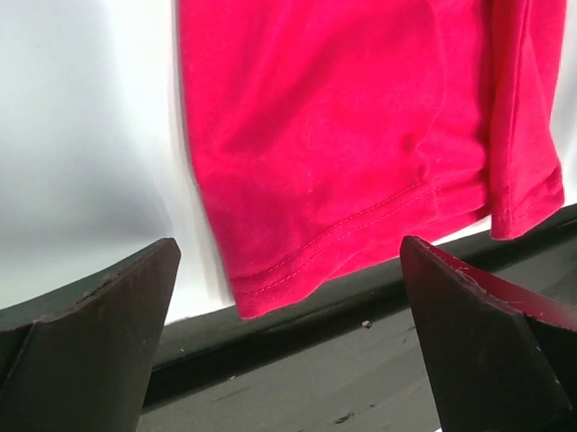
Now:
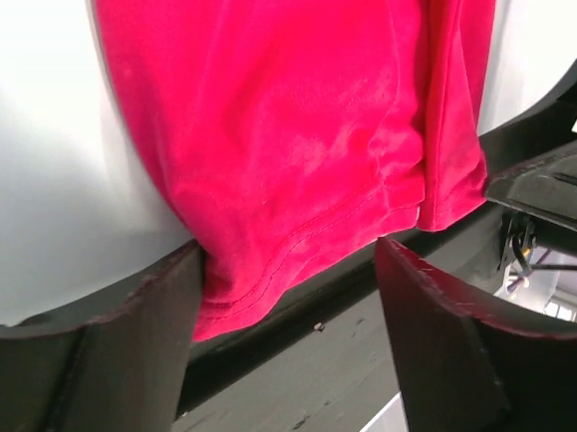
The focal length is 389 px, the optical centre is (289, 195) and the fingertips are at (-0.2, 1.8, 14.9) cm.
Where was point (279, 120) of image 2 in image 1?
[325, 117]
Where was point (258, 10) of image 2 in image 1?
[314, 19]
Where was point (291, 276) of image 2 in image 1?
[336, 264]
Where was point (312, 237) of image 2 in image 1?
[358, 230]
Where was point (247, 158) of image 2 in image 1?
[295, 148]
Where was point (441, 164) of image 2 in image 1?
[513, 170]
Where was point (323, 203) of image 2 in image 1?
[370, 198]
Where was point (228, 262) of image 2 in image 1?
[266, 241]
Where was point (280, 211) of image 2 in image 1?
[326, 202]
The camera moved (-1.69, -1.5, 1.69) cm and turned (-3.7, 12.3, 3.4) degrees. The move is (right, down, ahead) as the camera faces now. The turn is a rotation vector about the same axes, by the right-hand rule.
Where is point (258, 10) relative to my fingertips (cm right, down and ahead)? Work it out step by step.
Match in image 1: (314, 19)
Lens distortion: small
Corrected for the turn = (314, 19) rotated by (3.7, -12.3, -3.4) degrees = (218, -13)
Parallax in x = 218 - 258 = -40 px
Pixels from centre = 218 - 289 = -71 px
Depth = (focal length * move right - pixels from centre * move ahead) / parallax = (389 * (-1.69) - (-71) * 1.69) / (-40) = (-657.41 - (-119.99)) / (-40) = -537.42 / (-40) = 13.4 cm
Right of the camera = (x - centre x) * depth / focal length = (258 - 289) * 13.4 / 389 = -1.1 cm
Down from the camera = (y - centre y) * depth / focal length = (10 - 195) * 13.4 / 389 = -6.4 cm
Offset = (right, down, depth) - fingertips = (-1.1, -6.4, 13.4) - (-0.2, 1.8, 14.9) = (-0.9, -8.2, -1.5) cm
Between the fingers? no
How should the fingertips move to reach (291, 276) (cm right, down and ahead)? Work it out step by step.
Match in image 1: (336, 264)
Lens distortion: small
Corrected for the turn = (336, 264) rotated by (3.7, -12.3, -3.4) degrees = (255, 238)
Parallax in y = 238 - 276 = -38 px
Pixels from centre = 238 - 195 = 43 px
Depth = (focal length * move down - pixels from centre * move ahead) / parallax = (389 * (-1.5) - 43 * 1.69) / (-38) = (-583.5 - 72.67) / (-38) = -656.17 / (-38) = 17.3 cm
Right of the camera = (x - centre x) * depth / focal length = (291 - 289) * 17.3 / 389 = 0.1 cm
Down from the camera = (y - centre y) * depth / focal length = (276 - 195) * 17.3 / 389 = 3.6 cm
Offset = (right, down, depth) - fingertips = (0.1, 3.6, 17.3) - (-0.2, 1.8, 14.9) = (0.3, 1.8, 2.4) cm
Between the fingers? no
